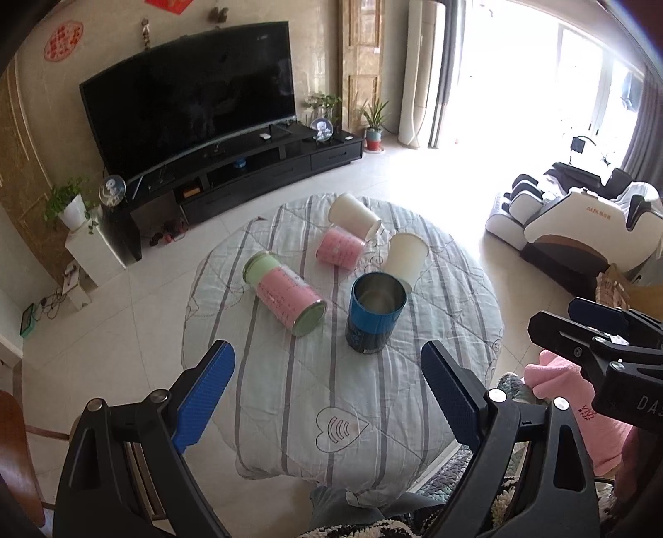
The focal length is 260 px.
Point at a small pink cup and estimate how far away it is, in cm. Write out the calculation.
Pixel: (340, 250)
Edges: (321, 240), (359, 258)
Apparent size = sqrt((359 - 321)**2 + (258 - 240)**2) = 42 px
Real size ~ 7.1 cm
Depth = focal length * real size / apparent size = 260 * 7.1 / 42 = 44.0 cm
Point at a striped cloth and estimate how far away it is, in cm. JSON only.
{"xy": [290, 385], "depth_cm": 32.9}
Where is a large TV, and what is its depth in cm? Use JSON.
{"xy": [191, 120], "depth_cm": 131.2}
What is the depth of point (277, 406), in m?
0.309
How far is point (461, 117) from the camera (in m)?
2.406
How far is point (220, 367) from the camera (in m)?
0.097
